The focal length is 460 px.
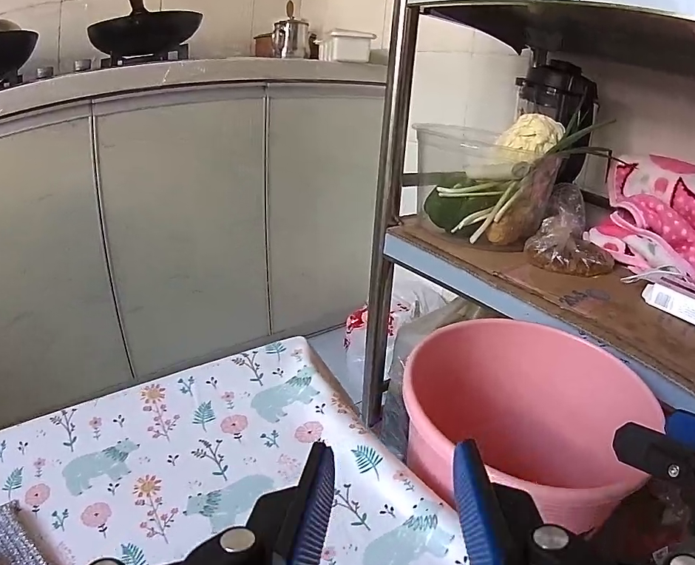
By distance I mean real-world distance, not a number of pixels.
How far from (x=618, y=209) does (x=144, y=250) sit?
0.92 m

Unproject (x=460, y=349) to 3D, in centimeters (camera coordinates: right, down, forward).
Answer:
(10.6, 6.2, 41.5)

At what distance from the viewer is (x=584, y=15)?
438mm

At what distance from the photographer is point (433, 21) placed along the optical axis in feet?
3.33

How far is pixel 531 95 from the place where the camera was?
2.243 ft

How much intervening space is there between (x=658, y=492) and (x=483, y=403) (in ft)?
1.34

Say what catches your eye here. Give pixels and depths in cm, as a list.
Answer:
- floral tablecloth (223,430): 33.0 cm
- pink bucket (534,401): 43.8 cm

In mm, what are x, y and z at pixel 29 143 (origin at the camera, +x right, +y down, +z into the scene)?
(-622, -290, 703)

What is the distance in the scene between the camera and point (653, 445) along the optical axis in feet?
0.48

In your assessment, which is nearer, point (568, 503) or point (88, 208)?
point (568, 503)

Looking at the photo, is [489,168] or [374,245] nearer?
[489,168]

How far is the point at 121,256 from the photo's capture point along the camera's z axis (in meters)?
0.91

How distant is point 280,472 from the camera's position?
297 millimetres

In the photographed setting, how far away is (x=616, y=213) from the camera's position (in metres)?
0.60

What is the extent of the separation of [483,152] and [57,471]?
0.56m

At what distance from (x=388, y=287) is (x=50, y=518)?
23.64 inches

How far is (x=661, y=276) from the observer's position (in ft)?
1.59

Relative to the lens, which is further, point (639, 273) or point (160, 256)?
point (160, 256)
